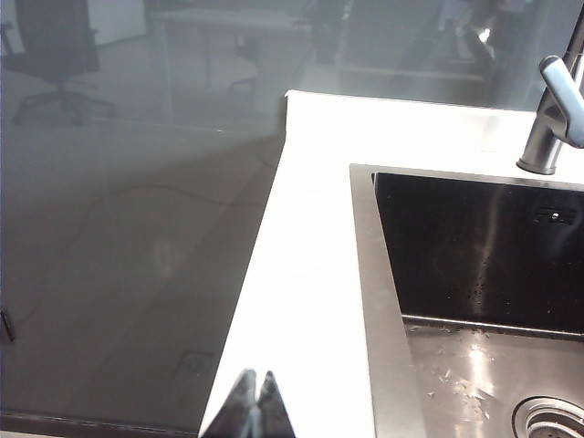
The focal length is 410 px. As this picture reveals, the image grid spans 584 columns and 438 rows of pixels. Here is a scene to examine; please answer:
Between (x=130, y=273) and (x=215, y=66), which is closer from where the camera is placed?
(x=215, y=66)

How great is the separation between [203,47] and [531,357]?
583 millimetres

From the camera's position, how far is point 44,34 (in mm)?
566

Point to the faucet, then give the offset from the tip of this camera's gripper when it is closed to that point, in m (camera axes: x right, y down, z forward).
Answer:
(552, 119), offset (0.302, -0.154, 0.388)

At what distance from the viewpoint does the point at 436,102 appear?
1.943ft

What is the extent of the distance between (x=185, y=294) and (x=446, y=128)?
523 mm

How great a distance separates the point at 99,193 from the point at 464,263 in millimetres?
560

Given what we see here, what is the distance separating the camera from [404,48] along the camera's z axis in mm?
561

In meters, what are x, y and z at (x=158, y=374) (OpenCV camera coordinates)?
(-0.292, 0.319, 0.858)

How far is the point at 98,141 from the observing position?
2.079 feet

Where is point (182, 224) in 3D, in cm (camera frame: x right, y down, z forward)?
(-19.7, 0.8, 69.2)

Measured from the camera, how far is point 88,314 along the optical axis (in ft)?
2.597

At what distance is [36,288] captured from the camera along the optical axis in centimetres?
77.4

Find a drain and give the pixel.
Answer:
[552,421]

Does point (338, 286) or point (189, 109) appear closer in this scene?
point (338, 286)

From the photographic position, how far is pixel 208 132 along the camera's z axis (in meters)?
0.619

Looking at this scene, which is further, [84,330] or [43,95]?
[84,330]

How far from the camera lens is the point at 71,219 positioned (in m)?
0.700

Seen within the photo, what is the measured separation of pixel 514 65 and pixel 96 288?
0.769 metres
